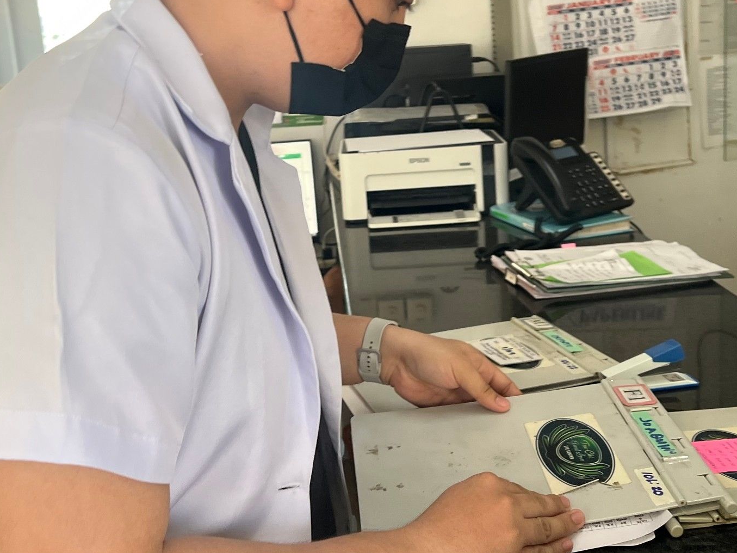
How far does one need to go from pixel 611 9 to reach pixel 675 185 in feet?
2.16

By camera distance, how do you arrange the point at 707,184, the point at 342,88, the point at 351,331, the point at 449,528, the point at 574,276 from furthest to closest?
1. the point at 707,184
2. the point at 574,276
3. the point at 351,331
4. the point at 342,88
5. the point at 449,528

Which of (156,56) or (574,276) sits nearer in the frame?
(156,56)

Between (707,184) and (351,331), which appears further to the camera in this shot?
(707,184)

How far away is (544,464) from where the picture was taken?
93cm

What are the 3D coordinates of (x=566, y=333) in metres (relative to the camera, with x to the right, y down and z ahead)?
(0.31, 0.09, 1.36)

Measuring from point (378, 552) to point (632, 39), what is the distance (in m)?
2.44

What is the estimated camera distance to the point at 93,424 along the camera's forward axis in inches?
23.0

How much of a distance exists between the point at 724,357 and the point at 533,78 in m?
1.24

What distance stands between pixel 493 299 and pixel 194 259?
103cm

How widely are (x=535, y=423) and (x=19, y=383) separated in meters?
0.61

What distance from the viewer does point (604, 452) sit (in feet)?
3.04

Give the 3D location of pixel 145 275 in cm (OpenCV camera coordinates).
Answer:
(-16, 0, 62)

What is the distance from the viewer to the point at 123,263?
2.01 ft

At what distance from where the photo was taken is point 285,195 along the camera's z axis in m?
1.07

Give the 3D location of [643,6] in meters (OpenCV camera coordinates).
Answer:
(0.90, -0.88, 2.75)

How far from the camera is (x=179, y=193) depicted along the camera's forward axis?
2.19ft

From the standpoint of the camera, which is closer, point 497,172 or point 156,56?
point 156,56

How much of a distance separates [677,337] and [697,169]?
5.88 feet

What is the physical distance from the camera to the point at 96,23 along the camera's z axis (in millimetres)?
792

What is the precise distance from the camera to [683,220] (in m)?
3.01

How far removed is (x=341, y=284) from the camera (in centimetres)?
220

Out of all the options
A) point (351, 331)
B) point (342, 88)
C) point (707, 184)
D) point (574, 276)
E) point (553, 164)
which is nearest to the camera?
point (342, 88)
